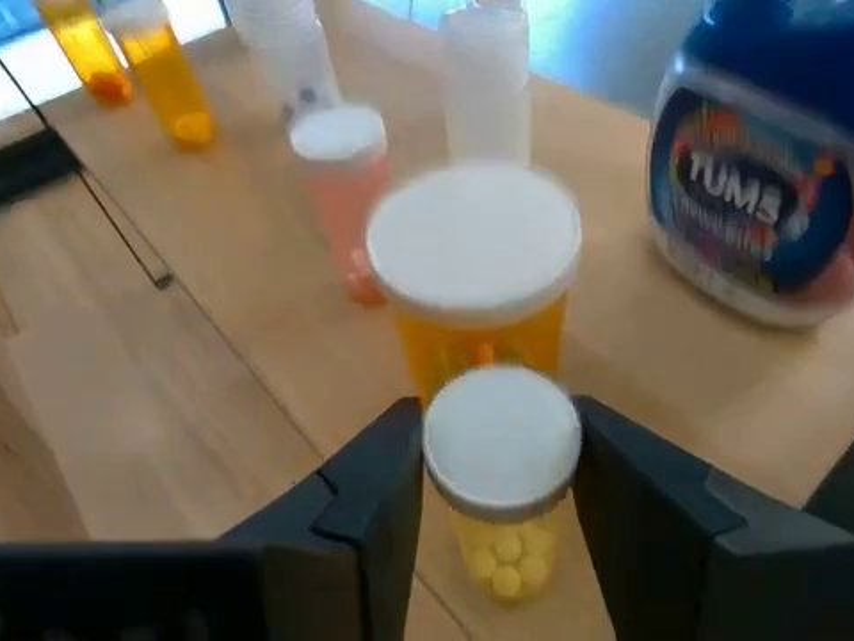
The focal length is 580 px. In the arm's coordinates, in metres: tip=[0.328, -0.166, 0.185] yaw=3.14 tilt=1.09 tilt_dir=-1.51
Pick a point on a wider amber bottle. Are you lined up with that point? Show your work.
Wider amber bottle: at (477, 273)
Where the gripper would land if it went straight down: (504, 418)
Gap right in the image ≈ -0.003 m
Gap up in the image ≈ 0.021 m
Image right, in the arm's axes = (cos(yaw), sin(yaw)) = (cos(3.14), sin(3.14)) = (-1.000, 0.002)
Image up, in the arm's axes = (-sin(yaw), cos(yaw)) = (-0.002, -1.000)
Move = gap right · image right + gap up · image up = -0.003 · (-1.000, 0.002) + 0.021 · (-0.002, -1.000) = (0.003, -0.021) m
Target = tip + move = (0.328, -0.166) + (0.003, -0.021) = (0.331, -0.187) m
Length of the move = √(0.003² + (-0.021)²) = 0.021 m
Lined up (within 0.02 m)? 0.021 ≥ 0.02, so no
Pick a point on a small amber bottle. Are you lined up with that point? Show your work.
Small amber bottle: at (495, 479)
Where the gripper would land if it went straight down: (504, 418)
Gap right in the image ≈ -0.002 m
Gap up in the image ≈ -0.017 m
Image right, in the arm's axes = (cos(yaw), sin(yaw)) = (cos(3.14), sin(3.14)) = (-1.000, 0.002)
Image up, in the arm's axes = (-sin(yaw), cos(yaw)) = (-0.002, -1.000)
Move = gap right · image right + gap up · image up = -0.002 · (-1.000, 0.002) + (-0.017) · (-0.002, -1.000) = (0.002, 0.017) m
Target = tip + move = (0.328, -0.166) + (0.002, 0.017) = (0.330, -0.149) m
Length of the move = √(0.002² + 0.017²) = 0.017 m
Lined up (within 0.02 m)? 0.017 < 0.02, so yes
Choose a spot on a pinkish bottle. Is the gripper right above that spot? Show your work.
Pinkish bottle: at (344, 186)
Where the gripper would land if it went straight down: (504, 418)
Gap right in the image ≈ -0.039 m
Gap up in the image ≈ 0.074 m
Image right, in the arm's axes = (cos(yaw), sin(yaw)) = (cos(3.14), sin(3.14)) = (-1.000, 0.002)
Image up, in the arm's axes = (-sin(yaw), cos(yaw)) = (-0.002, -1.000)
Move = gap right · image right + gap up · image up = -0.039 · (-1.000, 0.002) + 0.074 · (-0.002, -1.000) = (0.039, -0.074) m
Target = tip + move = (0.328, -0.166) + (0.039, -0.074) = (0.367, -0.240) m
Length of the move = √(0.039² + (-0.074)²) = 0.084 m
Lined up (within 0.02 m)? 0.084 ≥ 0.02, so no
